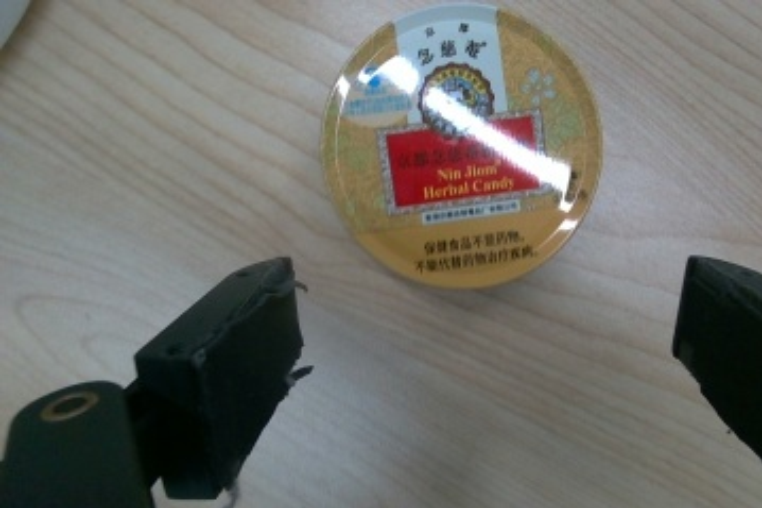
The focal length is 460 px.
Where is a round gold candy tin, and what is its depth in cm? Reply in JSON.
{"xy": [463, 143], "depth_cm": 11.2}
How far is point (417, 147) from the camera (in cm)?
11.2
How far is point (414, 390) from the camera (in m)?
0.141
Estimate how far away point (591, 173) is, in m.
0.114
